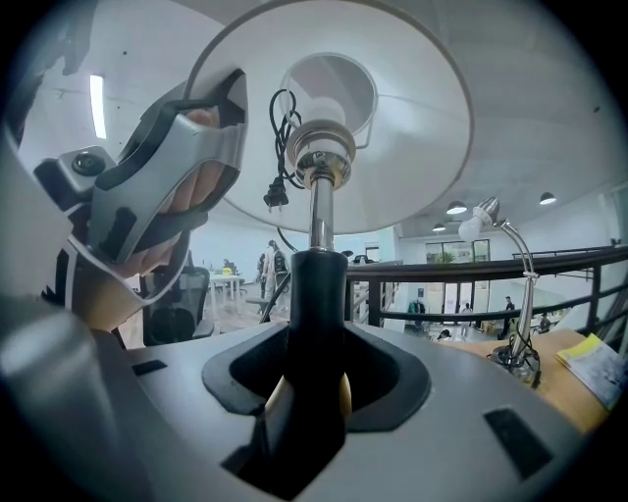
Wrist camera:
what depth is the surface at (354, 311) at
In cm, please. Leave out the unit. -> 82
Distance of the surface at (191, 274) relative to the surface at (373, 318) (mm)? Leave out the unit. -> 1160
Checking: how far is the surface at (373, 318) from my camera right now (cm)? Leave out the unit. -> 70
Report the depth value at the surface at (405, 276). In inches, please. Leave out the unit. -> 24
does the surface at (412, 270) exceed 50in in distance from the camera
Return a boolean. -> False
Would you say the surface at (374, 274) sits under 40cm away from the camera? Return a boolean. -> False
